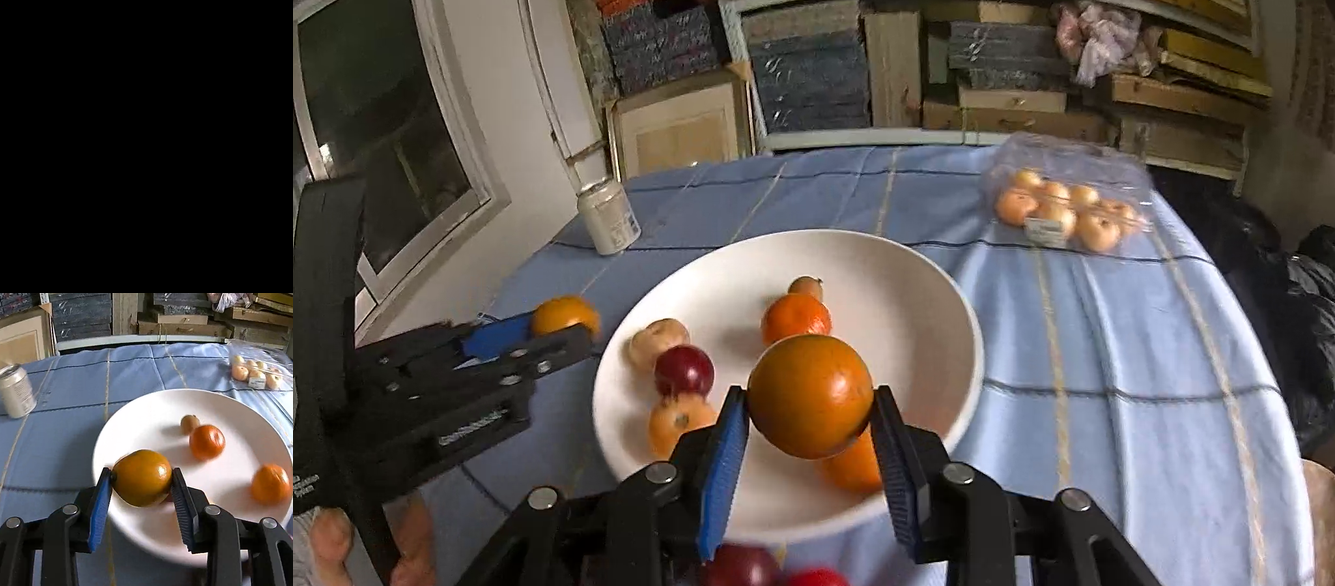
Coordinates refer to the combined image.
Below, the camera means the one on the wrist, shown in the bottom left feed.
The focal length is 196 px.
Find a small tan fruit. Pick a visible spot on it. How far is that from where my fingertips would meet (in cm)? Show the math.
Where the fingertips would meet: at (141, 474), depth: about 13.1 cm
Small tan fruit: at (189, 424), depth: about 27.1 cm
Forward = object depth - fingertip depth = 27.1 - 13.1 = 14.0 cm
Right of the fingertips: about 6.7 cm
Down from the fingertips: about -3.4 cm
Total distance = sqrt(forward^2 + right^2 + down^2) = sqrt(14.0^2 + 6.7^2 + (-3.4)^2) = 15.9 cm
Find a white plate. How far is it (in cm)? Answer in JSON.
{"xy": [141, 417], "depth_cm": 28.6}
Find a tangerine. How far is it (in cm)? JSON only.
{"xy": [207, 442], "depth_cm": 22.4}
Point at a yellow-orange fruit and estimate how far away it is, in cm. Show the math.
Location: (142, 477)
Opposite edges: (112, 478), (171, 478)
Apparent size = 171 - 112 = 59 px
True size: about 3.5 cm
Distance from the camera = focal length * true size / apparent size = 196 * 3.5 / 59 = 11.6 cm
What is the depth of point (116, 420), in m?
0.263
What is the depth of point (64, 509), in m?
0.077
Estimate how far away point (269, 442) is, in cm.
24.5
